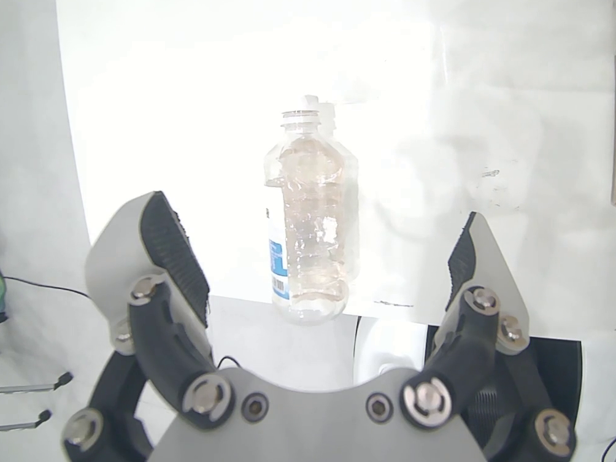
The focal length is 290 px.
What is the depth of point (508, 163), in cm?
23.4
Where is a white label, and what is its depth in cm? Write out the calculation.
Position in the image: (275, 210)
Opposite edges: (274, 187), (280, 302)
Apparent span = sqrt((280 - 274)^2 + (302 - 187)^2) = 115 px
Physical span ≈ 9.3 cm
Depth = focal length * physical span / apparent span = 290 * 9.3 / 115 = 23.5 cm
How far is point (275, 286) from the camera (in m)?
0.236
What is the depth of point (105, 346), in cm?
127.0
